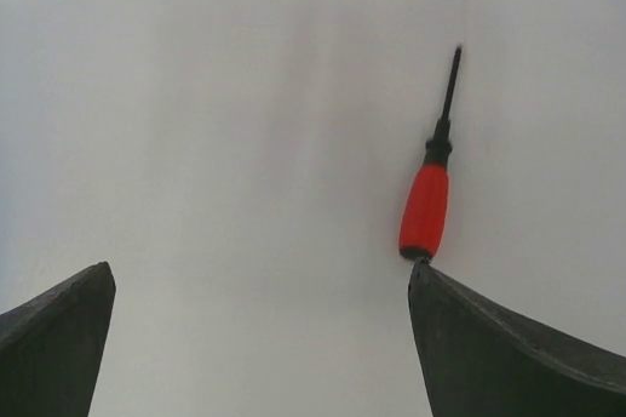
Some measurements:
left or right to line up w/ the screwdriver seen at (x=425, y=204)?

That's right.

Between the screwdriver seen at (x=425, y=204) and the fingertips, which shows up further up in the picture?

The screwdriver seen at (x=425, y=204) is further up in the picture.

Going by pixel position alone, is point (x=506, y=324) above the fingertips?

No.

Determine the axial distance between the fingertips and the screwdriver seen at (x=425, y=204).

Roughly 4.2 inches.

